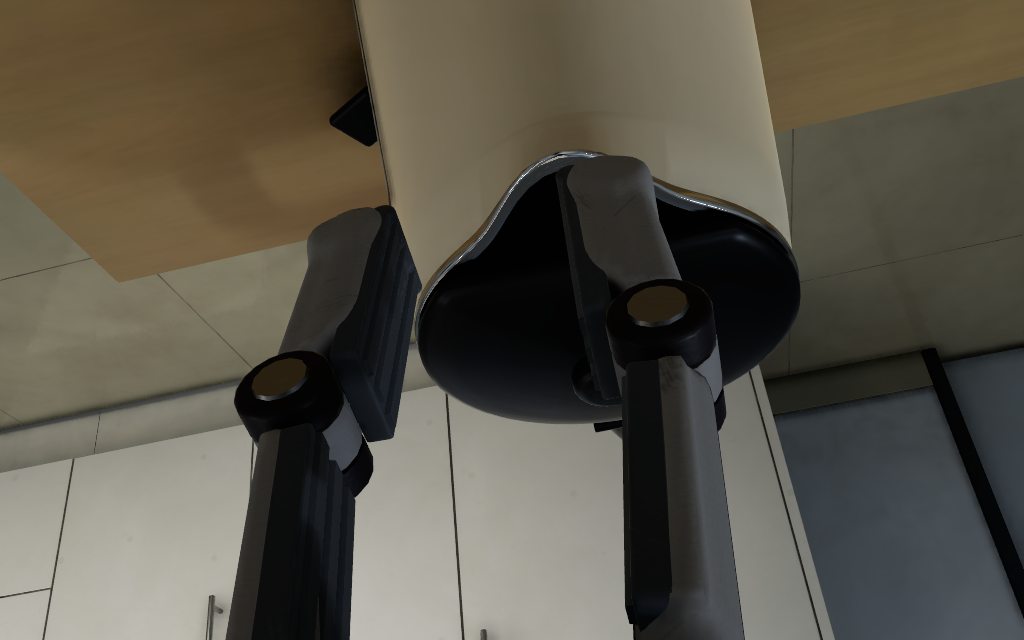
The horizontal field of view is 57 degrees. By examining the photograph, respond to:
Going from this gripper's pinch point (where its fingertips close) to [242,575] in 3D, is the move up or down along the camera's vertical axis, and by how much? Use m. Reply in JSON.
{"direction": "down", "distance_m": 0.028}

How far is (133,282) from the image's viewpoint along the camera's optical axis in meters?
1.800

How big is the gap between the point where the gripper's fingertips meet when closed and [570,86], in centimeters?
14.1

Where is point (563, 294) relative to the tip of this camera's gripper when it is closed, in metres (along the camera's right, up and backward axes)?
(0.018, 0.003, -0.131)

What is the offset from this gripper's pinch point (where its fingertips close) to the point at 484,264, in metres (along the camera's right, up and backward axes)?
(-0.007, 0.018, -0.243)

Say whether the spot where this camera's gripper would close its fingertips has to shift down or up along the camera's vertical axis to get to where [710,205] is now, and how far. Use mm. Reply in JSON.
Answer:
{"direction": "up", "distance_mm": 26}

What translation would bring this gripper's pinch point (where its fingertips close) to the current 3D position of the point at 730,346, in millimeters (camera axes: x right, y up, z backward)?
(72, -13, -162)

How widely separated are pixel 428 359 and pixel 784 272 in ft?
0.356

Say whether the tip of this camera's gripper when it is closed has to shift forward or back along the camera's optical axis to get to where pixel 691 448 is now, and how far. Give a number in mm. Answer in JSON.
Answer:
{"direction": "back", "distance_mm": 42}

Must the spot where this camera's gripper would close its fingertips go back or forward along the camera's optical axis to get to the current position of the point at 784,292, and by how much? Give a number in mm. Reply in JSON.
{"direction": "forward", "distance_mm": 144}

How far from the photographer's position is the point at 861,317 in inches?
85.94

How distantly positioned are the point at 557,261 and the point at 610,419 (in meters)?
0.094

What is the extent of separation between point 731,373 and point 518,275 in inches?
3.66

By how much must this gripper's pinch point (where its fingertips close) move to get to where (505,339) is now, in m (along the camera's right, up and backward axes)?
(0.002, -0.010, -0.144)

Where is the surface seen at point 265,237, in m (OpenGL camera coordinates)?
(-0.144, 0.048, -0.548)

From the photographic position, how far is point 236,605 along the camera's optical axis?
8.4cm

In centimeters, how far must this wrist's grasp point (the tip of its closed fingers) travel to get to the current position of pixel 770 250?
14.9

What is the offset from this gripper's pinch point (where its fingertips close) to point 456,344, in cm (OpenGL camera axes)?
(-1.3, -1.2, -14.8)

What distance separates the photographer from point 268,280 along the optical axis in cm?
183.7

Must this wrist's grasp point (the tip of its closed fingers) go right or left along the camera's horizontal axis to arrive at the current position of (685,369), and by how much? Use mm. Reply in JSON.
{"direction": "right", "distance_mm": 22}
